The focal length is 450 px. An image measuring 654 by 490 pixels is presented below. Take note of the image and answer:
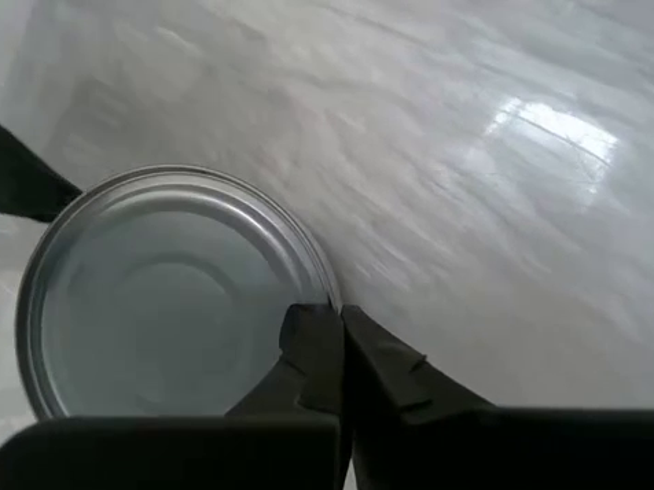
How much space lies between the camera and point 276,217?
0.107 m

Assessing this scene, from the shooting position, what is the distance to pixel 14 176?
0.135m

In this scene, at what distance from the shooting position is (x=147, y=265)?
109 mm

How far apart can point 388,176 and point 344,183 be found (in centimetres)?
1.3

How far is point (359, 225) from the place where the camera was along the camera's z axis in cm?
12.6

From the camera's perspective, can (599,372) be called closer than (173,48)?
Yes

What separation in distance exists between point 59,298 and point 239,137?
0.070 metres

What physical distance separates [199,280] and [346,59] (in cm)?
7.5

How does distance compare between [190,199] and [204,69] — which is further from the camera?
[204,69]

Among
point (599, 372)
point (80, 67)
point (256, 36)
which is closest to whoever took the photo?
point (599, 372)

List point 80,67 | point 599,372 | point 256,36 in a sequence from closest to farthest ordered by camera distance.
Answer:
point 599,372
point 256,36
point 80,67

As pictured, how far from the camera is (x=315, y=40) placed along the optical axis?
0.430 feet

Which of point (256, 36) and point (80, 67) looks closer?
point (256, 36)

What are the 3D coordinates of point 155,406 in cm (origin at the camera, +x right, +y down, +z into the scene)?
(-4.3, 4.1, 10.9)

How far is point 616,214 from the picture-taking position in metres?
0.105

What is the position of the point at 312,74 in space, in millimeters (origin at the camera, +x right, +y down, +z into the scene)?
(-4, -51, 131)

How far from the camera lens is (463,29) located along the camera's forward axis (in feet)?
0.384

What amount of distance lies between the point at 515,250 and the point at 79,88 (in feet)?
0.537

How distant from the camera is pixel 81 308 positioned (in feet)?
0.360

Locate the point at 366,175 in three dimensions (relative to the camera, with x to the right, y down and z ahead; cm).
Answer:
(1.1, -2.0, 12.5)

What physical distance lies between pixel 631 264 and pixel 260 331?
0.087m

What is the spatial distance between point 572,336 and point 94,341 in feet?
0.385

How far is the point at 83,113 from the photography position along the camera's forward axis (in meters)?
0.163
